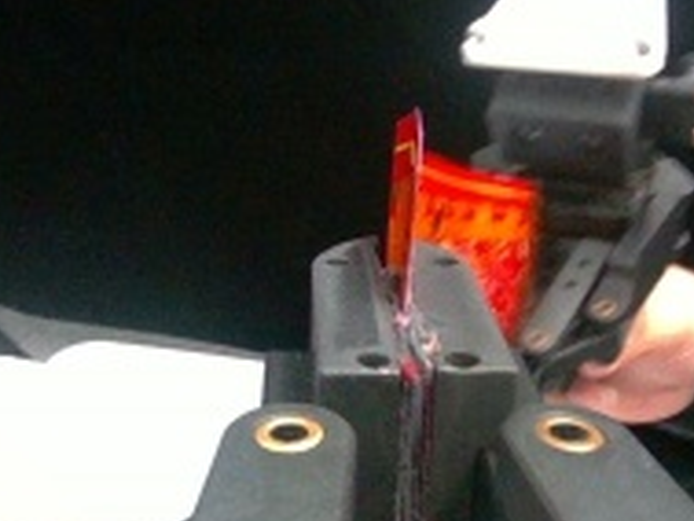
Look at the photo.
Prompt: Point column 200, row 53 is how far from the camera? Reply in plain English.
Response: About 1.28 m.

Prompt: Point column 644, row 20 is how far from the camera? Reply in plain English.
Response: About 0.24 m.

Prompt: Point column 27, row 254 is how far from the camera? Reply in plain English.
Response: About 1.51 m.

